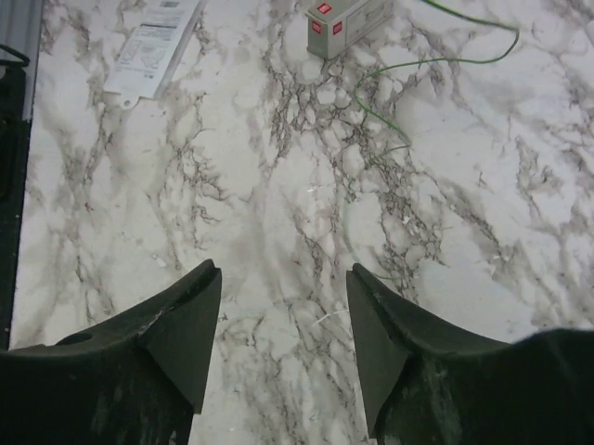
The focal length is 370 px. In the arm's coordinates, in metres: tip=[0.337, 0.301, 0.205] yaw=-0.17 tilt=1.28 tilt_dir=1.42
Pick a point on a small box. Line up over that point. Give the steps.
Small box: pixel (337, 22)
Spot straight below the gripper: (311, 331)
Gap right in the picture ≈ 0.039 m
Gap up in the picture ≈ 0.316 m
Picture right, in the arm's axes = (cos(yaw), sin(yaw)) = (cos(-0.17), sin(-0.17)) = (0.986, -0.169)
Picture up, in the arm's axes = (-sin(yaw), cos(yaw)) = (0.169, 0.986)
Move = gap right · picture right + gap up · picture up = 0.039 · (0.986, -0.169) + 0.316 · (0.169, 0.986) = (0.092, 0.305) m
Goal = tip + move = (0.337, 0.301) + (0.092, 0.305) = (0.429, 0.606) m
Distance to move = √(0.092² + 0.305²) = 0.319 m
Lined up to begin with (within 0.02 m)? 0.319 ≥ 0.02, so no
